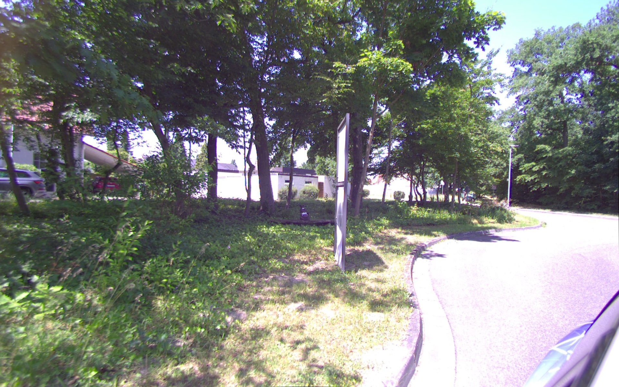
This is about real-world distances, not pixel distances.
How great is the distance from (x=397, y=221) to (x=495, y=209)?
760 cm

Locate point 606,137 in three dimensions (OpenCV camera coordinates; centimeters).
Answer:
(2634, -437, 2801)

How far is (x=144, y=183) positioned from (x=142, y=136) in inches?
296

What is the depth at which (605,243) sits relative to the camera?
1005 cm

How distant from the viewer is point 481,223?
1393 centimetres

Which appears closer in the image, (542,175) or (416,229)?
(416,229)

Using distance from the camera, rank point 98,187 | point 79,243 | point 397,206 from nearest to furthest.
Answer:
1. point 79,243
2. point 98,187
3. point 397,206

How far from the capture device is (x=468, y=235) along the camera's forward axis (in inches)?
446

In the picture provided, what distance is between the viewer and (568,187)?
2944cm

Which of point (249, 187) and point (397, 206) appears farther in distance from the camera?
point (397, 206)

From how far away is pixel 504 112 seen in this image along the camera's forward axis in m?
37.4

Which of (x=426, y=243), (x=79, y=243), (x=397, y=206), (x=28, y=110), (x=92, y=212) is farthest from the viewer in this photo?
(x=397, y=206)

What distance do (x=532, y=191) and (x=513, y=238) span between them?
31.3m

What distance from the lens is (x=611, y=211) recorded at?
27.4 m

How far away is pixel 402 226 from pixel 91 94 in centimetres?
1043

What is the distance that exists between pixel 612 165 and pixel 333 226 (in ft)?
97.0

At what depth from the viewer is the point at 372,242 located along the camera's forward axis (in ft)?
27.1

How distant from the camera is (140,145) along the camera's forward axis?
12623 millimetres

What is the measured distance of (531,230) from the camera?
13.4m

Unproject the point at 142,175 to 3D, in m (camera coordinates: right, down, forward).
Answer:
(-2.80, -0.24, 5.52)

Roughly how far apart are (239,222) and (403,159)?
15135 mm

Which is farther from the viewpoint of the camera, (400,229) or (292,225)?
(400,229)

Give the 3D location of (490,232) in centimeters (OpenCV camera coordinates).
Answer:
(722, 162, 1251)
